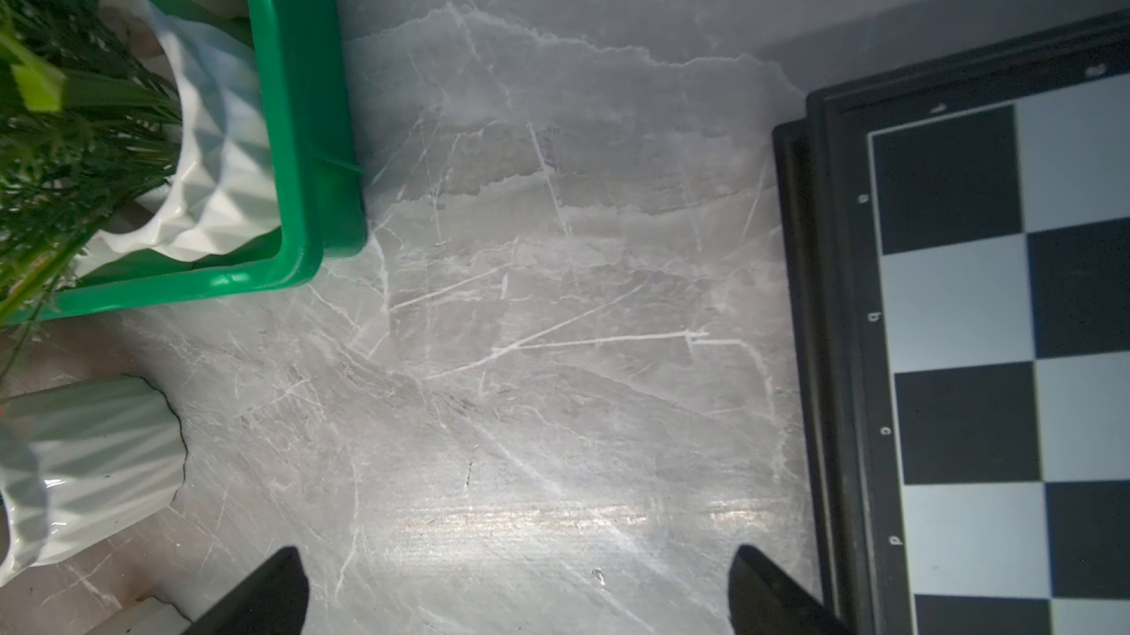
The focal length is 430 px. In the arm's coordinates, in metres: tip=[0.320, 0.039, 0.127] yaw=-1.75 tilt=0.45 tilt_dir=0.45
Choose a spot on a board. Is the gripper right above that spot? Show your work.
Board: at (977, 348)
Spot straight below the gripper: (586, 413)
Offset right in the image ≈ 0.124 m
Offset up in the image ≈ 0.041 m
Image right, in the arm's axes = (cos(yaw), sin(yaw)) = (cos(-1.75), sin(-1.75)) = (-0.178, -0.984)
Image up, in the arm's axes = (-sin(yaw), cos(yaw)) = (0.984, -0.178)
Move = offset right × image right + offset up × image up = 0.124 × (-0.178, -0.984) + 0.041 × (0.984, -0.178) = (0.018, -0.129) m
Target = tip + move = (0.320, 0.039) + (0.018, -0.129) = (0.338, -0.090) m
Length of the move = √(0.018² + (-0.129)²) = 0.130 m
Lined up (within 0.02 m)? 0.130 ≥ 0.02, so no
